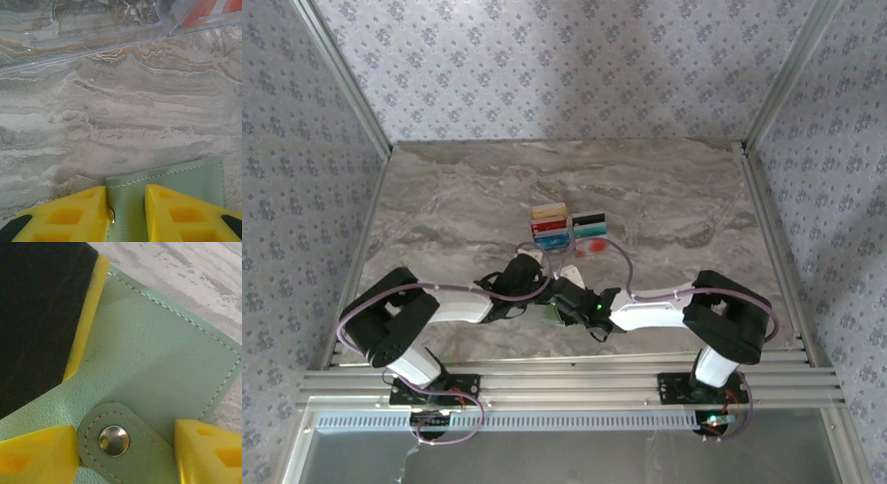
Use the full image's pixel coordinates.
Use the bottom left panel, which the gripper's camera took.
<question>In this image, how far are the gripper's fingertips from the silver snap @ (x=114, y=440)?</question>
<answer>0.004 meters.</answer>
